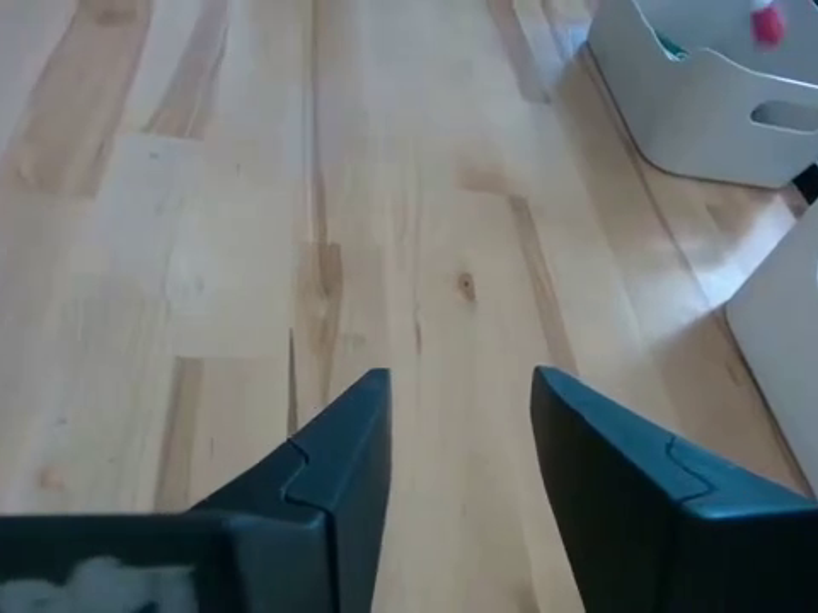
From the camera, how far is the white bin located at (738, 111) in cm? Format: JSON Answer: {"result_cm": 33.0}
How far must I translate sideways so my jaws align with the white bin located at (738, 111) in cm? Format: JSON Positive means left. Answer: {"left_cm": -18.0}
